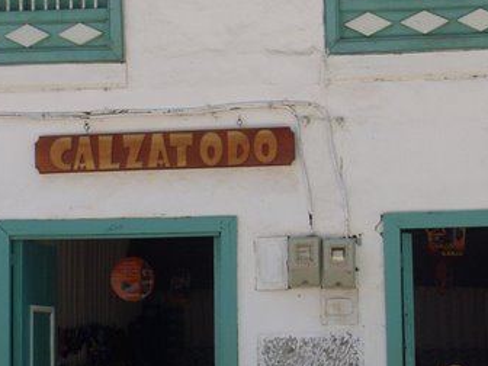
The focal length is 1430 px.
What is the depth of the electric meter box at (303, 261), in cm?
881.2
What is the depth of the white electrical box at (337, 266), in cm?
879.7
